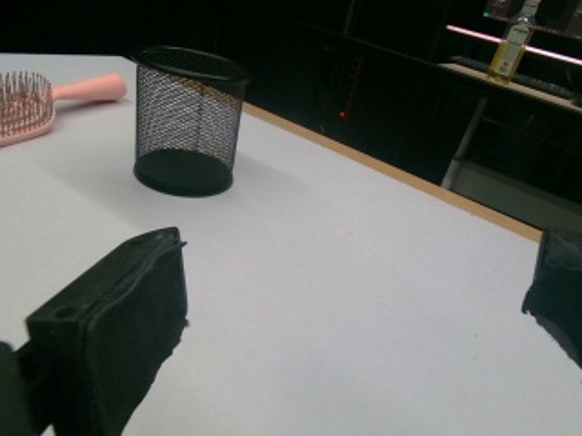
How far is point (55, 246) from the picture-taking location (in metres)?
0.25

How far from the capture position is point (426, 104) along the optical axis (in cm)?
163.5

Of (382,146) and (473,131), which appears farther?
(382,146)

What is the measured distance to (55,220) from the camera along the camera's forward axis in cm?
26.9

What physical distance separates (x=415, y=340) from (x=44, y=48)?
133.7 cm

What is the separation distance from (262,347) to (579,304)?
0.16 meters

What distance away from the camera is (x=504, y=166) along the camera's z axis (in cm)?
159.1

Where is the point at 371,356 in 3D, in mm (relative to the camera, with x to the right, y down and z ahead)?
(46, 78, 218)

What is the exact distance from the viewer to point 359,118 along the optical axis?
6.165ft

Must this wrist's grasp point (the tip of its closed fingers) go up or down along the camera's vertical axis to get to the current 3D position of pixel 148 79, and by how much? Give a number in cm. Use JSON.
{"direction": "up", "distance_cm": 10.6}

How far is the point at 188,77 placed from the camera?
0.28 m

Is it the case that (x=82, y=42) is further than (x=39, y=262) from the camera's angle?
Yes

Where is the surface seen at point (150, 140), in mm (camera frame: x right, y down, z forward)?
(-107, -59, 313)

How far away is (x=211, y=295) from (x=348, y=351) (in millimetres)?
85

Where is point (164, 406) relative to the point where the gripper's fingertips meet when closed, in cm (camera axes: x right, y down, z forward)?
(-7.2, 7.4, 6.2)

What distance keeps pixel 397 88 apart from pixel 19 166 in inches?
64.64

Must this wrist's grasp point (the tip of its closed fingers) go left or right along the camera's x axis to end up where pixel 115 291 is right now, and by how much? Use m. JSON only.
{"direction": "left", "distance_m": 0.048}

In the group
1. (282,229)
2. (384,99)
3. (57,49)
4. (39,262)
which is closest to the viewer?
(39,262)

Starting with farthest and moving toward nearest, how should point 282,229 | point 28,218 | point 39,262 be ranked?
point 282,229
point 28,218
point 39,262

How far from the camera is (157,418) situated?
0.17m

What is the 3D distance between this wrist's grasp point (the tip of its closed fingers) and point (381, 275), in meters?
0.19

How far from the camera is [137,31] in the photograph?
1342mm

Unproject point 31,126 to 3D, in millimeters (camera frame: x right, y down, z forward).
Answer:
(-224, -80, 362)

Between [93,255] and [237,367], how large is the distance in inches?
4.59

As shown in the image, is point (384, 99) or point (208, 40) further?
point (384, 99)

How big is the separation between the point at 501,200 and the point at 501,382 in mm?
1584

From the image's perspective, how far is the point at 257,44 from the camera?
1.45 m
